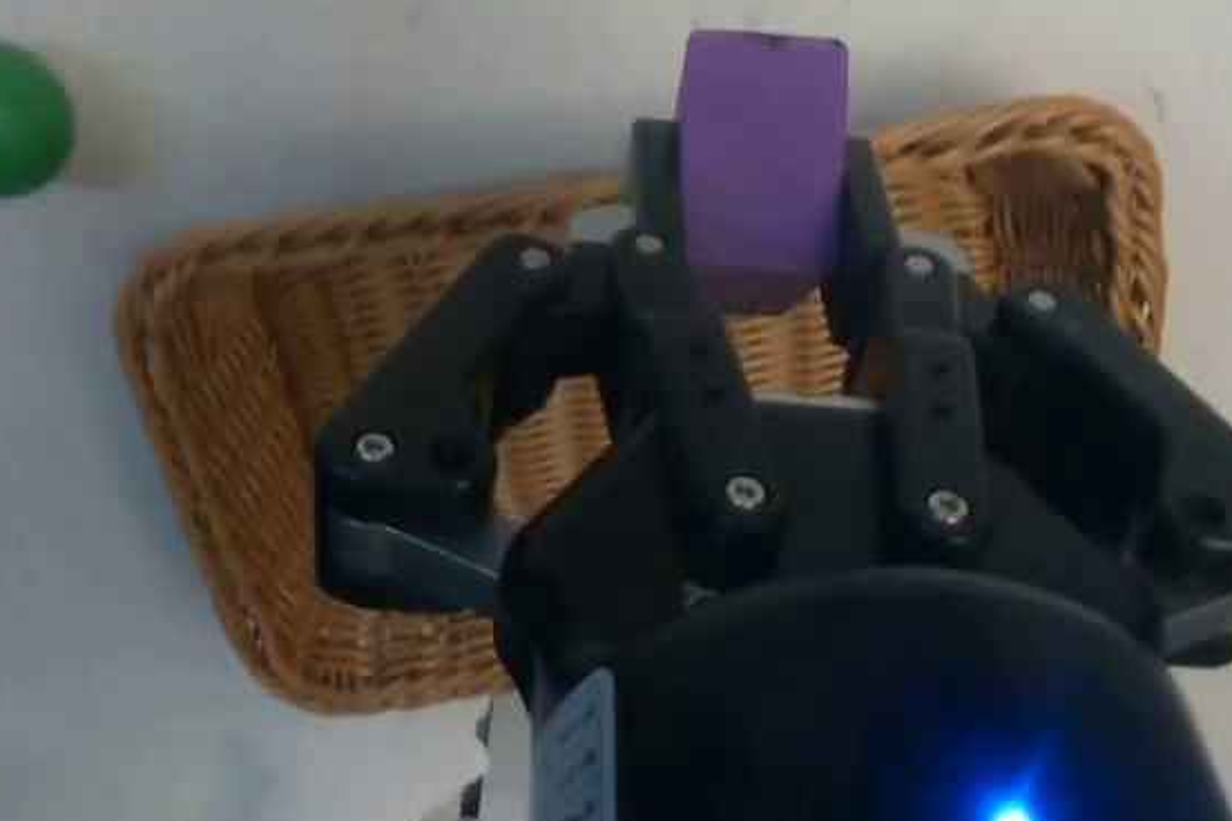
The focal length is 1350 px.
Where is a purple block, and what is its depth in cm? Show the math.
Location: (762, 105)
Edges: (762, 34), (762, 311)
Span in pixels = 311 − 34 = 277 px
Real span ≈ 4.2 cm
Distance from the camera = focal length × real span ÷ span in pixels = 1350 × 4.2 ÷ 277 = 20.5 cm
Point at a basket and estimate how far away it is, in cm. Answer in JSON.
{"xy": [251, 326], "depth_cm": 43.9}
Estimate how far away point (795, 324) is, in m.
0.451
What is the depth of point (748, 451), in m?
0.139
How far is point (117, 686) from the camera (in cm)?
55.6
